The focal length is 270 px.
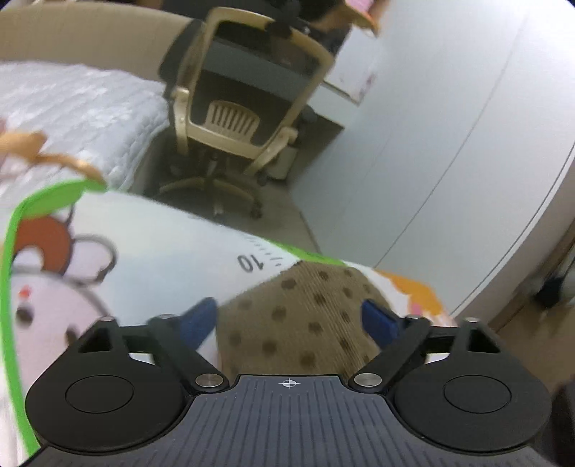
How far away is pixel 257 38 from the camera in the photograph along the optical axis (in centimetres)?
68.6

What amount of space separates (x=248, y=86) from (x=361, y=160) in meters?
0.677

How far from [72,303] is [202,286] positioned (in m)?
0.127

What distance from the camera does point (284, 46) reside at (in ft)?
2.324

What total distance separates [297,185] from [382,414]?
181.1 centimetres

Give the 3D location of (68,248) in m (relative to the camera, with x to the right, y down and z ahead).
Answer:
(-0.209, 0.010, 0.190)

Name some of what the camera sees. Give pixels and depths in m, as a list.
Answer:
- beige office chair (244, 118): 0.900 m

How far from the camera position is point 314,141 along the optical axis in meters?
1.695

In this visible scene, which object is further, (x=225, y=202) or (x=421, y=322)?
(x=225, y=202)

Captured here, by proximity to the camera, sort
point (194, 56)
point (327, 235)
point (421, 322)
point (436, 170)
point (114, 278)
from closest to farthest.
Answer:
point (421, 322) < point (114, 278) < point (194, 56) < point (436, 170) < point (327, 235)

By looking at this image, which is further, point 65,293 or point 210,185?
point 210,185

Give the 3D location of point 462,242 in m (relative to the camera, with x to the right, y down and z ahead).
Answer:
(0.558, 0.015, 0.721)

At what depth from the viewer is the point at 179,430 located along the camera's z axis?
0.041 metres

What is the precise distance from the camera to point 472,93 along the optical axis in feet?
2.314

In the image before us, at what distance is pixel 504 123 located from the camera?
594 mm

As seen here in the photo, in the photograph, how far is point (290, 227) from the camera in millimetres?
1504

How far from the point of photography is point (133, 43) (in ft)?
2.602

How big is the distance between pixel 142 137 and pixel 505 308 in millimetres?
1432
